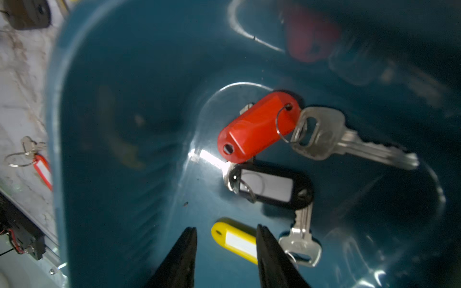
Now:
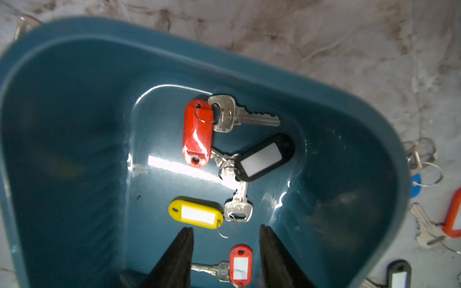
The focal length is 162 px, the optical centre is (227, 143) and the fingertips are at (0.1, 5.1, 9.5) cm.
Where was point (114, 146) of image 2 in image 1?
[175, 145]
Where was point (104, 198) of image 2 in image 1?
[155, 196]
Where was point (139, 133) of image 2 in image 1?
[203, 135]
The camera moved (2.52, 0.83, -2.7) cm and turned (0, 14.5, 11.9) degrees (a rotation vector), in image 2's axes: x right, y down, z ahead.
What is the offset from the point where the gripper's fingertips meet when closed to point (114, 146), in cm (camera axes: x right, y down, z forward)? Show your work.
Same point in image 1: (175, 145)
Lens distortion: small
Corrected for the turn = (175, 145) rotated by (0, -14.5, -11.9) degrees = (127, 162)
Parallax in y = 162 - 146 = 16 px
Pixels from centre = 162 - 143 = 19 px
Depth = (focal length * move down - pixels from centre * move ahead) / parallax = (162 * 0.83 - 19 * (-2.7)) / 16 = (134.46 - (-51.3)) / 16 = 185.76 / 16 = 11.6 cm
Right of the camera = (x - centre x) * depth / focal length = (114 - 227) * 11.6 / 162 = -8.1 cm
Down from the camera = (y - centre y) * depth / focal length = (146 - 143) * 11.6 / 162 = 0.2 cm
From the fingertips = (right, down, depth) - fingertips = (-8.1, 0.2, 11.6) - (0.1, 5.1, 9.5) = (-8.2, -4.9, 2.1) cm
Between the fingers? no
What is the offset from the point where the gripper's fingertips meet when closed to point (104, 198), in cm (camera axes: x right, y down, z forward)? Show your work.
Same point in image 1: (155, 196)
Lens distortion: small
Corrected for the turn = (155, 196) rotated by (0, -14.5, -11.9) degrees = (114, 225)
Parallax in y = 225 - 198 = 27 px
Pixels from centre = 225 - 143 = 82 px
Depth = (focal length * move down - pixels from centre * move ahead) / parallax = (162 * 0.83 - 82 * (-2.7)) / 27 = (134.46 - (-221.4)) / 27 = 355.86 / 27 = 13.2 cm
Right of the camera ≈ -10.0 cm
Down from the camera ≈ 4.1 cm
From the fingertips = (right, down, depth) - fingertips = (-10.0, 4.1, 13.2) - (0.1, 5.1, 9.5) = (-10.1, -1.0, 3.7) cm
Between the fingers? no
